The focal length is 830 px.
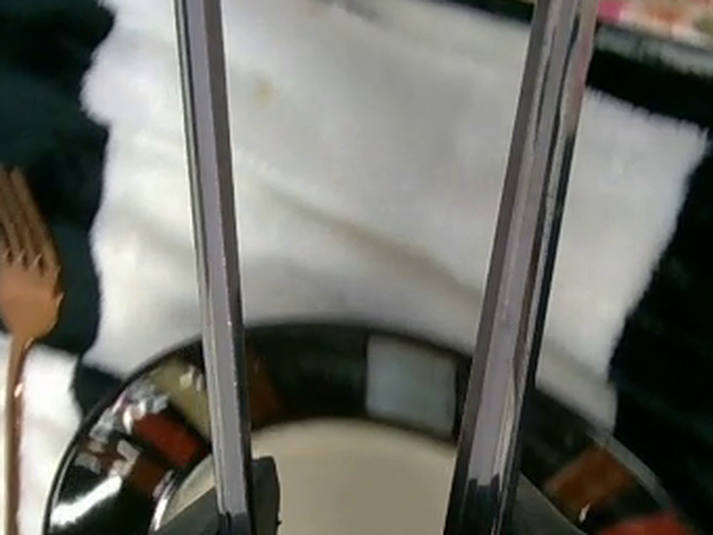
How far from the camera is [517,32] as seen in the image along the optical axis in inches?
7.72

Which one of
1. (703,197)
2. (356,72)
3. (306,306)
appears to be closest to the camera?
(703,197)

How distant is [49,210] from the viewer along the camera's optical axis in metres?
0.251

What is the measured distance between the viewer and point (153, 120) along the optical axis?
230 millimetres

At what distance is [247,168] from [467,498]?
136 millimetres

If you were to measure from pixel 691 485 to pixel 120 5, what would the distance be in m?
0.185

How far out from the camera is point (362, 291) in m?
0.217

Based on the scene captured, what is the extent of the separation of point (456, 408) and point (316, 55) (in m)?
0.092

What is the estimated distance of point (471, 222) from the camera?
19.5cm

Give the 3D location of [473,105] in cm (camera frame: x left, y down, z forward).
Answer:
(-2.7, -3.6, 19.2)

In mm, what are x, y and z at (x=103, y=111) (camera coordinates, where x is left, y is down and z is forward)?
(68, -42, 235)

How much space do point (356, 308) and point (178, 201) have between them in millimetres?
60

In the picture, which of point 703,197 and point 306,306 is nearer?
point 703,197

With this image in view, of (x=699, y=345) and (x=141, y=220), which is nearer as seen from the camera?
(x=699, y=345)

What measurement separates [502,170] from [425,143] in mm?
19

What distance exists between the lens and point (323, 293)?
22.3 cm

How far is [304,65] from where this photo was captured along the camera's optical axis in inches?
8.04

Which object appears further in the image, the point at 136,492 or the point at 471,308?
the point at 136,492

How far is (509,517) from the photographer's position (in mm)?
103

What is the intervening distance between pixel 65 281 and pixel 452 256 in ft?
0.413

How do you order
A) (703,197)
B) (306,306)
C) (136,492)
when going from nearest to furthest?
(703,197), (306,306), (136,492)

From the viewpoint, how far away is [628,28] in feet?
0.626

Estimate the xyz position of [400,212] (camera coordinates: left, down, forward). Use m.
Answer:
(-0.011, -0.013, 0.202)
